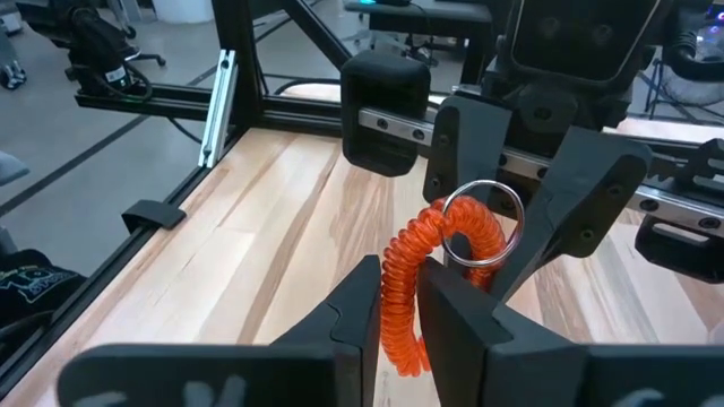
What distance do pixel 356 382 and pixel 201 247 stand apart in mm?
333

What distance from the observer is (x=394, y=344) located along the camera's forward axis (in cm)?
10.3

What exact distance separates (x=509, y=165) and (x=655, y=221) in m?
0.07

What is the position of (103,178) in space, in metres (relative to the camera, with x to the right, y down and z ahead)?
(-1.223, -0.134, 1.709)

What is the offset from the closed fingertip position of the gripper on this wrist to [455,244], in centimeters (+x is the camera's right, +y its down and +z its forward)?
(1.8, -0.6, 0.7)

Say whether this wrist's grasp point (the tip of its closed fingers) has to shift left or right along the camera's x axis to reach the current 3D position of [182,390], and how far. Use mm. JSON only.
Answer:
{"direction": "left", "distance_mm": 29}

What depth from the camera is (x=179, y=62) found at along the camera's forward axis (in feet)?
9.71

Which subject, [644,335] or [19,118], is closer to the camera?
[644,335]

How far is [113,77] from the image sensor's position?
0.55 m

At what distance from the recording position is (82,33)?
480mm

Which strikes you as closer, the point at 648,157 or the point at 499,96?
the point at 648,157

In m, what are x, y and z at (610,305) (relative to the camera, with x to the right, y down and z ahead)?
(0.210, 0.085, 0.310)

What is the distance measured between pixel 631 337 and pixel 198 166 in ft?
1.54

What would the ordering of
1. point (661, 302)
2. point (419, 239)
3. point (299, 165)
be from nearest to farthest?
point (419, 239)
point (661, 302)
point (299, 165)

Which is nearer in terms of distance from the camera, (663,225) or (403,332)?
(403,332)

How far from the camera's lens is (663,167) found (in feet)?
0.48

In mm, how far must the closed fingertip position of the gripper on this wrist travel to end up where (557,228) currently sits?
64

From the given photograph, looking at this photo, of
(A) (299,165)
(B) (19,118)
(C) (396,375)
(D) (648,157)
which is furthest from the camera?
(B) (19,118)

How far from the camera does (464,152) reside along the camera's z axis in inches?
5.65

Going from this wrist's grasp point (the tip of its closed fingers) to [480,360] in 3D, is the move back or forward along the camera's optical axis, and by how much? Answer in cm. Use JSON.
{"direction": "back", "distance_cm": 4.8}

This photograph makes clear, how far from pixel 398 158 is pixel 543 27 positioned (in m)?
0.08

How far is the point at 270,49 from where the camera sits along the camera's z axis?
3.13 meters

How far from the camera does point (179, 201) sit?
15.51 inches

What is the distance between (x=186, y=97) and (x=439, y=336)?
589mm

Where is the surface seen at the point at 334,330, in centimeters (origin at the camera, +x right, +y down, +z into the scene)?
(-0.5, 2.1, 6.2)

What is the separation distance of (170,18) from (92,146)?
235.0 centimetres

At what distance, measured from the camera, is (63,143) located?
1.96 meters
